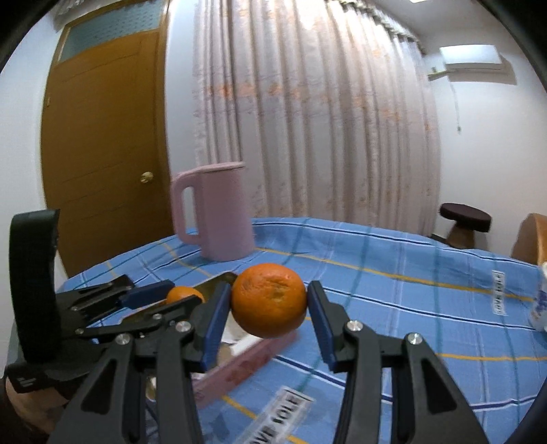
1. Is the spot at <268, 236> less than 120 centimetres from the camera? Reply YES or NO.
YES
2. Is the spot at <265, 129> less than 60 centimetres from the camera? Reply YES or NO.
NO
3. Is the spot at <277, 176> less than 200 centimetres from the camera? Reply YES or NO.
YES
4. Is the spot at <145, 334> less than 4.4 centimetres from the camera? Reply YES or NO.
NO
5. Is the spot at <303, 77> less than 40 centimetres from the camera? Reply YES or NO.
NO
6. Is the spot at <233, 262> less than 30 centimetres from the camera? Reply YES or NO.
NO
